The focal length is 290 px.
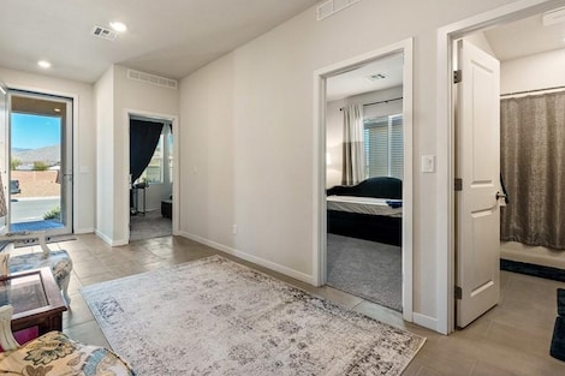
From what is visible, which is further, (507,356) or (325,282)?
(325,282)

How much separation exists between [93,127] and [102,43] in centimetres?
204

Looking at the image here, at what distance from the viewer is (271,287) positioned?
276 cm

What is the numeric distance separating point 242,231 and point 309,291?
127 centimetres

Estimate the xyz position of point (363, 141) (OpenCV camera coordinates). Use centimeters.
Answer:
(164, -100, 611)

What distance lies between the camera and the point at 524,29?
3.00 meters

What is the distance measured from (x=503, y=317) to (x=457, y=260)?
692 mm

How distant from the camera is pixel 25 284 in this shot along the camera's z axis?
1.41 m

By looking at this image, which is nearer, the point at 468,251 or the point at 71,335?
the point at 71,335

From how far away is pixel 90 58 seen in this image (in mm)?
3621

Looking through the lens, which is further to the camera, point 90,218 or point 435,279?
point 90,218

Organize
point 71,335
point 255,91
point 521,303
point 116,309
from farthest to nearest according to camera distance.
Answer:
point 255,91 → point 521,303 → point 116,309 → point 71,335

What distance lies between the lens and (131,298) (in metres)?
2.41

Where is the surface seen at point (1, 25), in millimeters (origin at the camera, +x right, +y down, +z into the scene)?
(-3071, -1774, 2735)

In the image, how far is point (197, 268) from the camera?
3183 mm

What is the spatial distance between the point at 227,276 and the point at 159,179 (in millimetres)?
5340

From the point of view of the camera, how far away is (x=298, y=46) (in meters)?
2.89

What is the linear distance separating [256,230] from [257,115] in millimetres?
1377

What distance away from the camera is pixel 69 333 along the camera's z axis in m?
1.90

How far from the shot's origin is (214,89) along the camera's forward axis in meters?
4.00

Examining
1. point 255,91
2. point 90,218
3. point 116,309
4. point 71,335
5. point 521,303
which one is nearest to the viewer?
point 71,335

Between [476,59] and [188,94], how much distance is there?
3.81 meters

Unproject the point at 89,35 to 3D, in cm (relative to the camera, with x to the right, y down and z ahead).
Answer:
(-224, -177, 301)
